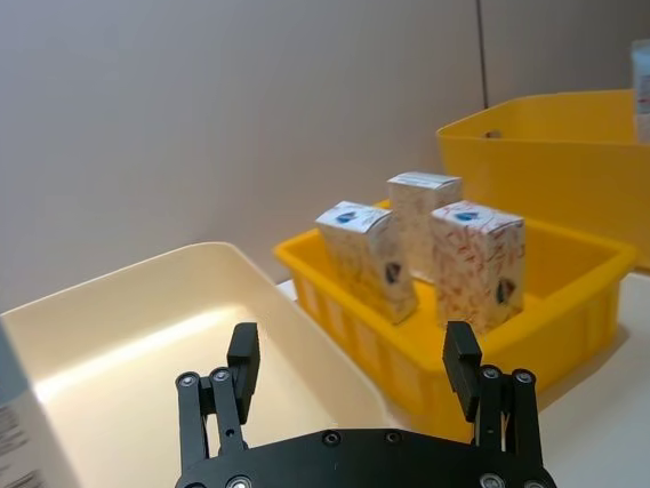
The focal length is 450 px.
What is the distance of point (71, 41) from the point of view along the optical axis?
37.0 centimetres

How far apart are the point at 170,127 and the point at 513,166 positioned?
0.329 meters

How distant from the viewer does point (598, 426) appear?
0.258 m

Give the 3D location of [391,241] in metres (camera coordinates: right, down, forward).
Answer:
(0.053, -0.002, 0.356)

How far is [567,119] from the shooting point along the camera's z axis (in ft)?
1.860

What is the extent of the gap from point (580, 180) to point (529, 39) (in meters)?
0.297

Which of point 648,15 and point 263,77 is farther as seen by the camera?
point 648,15

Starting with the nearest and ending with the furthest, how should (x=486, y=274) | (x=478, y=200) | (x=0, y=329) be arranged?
(x=0, y=329)
(x=486, y=274)
(x=478, y=200)

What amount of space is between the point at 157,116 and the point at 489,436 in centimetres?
38.6

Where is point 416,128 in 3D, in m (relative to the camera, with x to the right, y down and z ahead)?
(0.111, -0.140, 0.546)

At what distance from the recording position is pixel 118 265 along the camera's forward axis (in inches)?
17.14

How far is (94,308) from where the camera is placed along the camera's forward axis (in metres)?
0.426

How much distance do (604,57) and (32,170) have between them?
75.3 centimetres

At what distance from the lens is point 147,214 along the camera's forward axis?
434 mm

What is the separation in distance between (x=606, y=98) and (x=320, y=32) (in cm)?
34.9

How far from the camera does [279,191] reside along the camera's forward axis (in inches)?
19.20

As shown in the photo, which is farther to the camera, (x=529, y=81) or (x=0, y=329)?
(x=529, y=81)

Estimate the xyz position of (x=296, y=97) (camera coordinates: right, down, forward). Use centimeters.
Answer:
(-2.9, -15.1, 46.7)

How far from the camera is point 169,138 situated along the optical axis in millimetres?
424

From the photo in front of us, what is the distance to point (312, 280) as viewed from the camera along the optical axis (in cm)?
35.4

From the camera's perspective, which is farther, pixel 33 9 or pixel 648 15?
pixel 648 15

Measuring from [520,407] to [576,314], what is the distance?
164 millimetres

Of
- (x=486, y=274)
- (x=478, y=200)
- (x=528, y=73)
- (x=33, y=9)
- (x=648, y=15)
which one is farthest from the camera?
(x=648, y=15)
